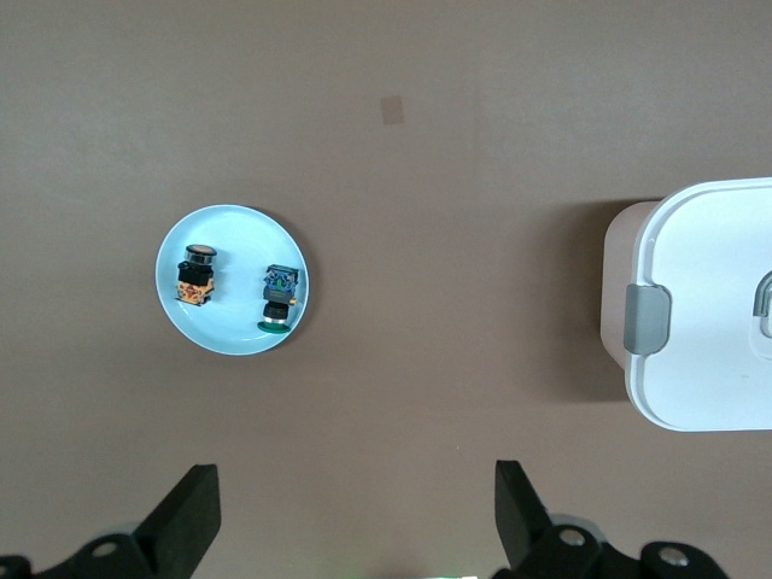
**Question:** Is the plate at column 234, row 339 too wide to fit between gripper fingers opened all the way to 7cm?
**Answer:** yes

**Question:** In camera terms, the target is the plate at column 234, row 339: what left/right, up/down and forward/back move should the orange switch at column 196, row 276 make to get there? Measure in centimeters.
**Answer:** 3 to the right / 8 down / 5 forward

